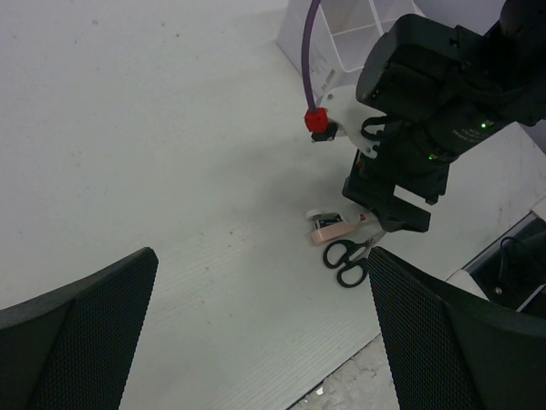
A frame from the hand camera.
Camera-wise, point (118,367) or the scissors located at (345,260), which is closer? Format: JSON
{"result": "point (118,367)"}
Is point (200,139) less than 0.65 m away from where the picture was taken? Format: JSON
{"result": true}
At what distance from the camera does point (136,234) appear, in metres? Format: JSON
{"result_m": 0.379}
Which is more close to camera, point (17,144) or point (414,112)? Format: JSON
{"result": "point (414,112)"}
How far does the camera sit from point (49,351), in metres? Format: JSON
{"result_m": 0.080}
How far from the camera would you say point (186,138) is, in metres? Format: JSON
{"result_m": 0.448}
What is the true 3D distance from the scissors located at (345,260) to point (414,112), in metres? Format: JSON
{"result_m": 0.213}
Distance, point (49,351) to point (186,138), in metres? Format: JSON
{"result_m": 0.390}
